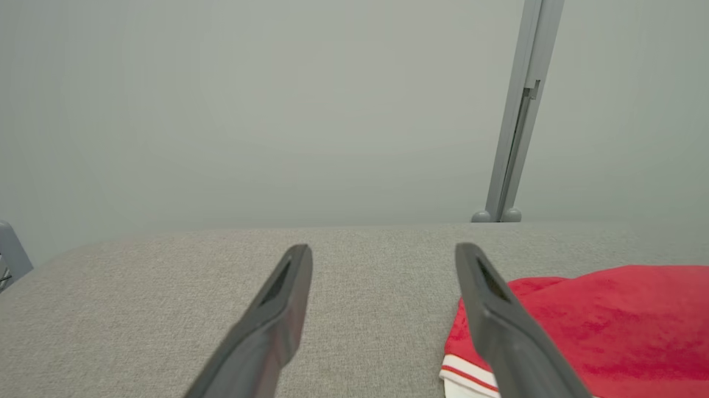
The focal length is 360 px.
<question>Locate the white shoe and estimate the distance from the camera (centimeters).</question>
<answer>I don't see a white shoe.</answer>
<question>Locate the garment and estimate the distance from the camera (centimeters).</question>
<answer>(657, 343), 20.2 cm</answer>
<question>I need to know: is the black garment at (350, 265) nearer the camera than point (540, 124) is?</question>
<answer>This photo doesn't show any black garment.</answer>
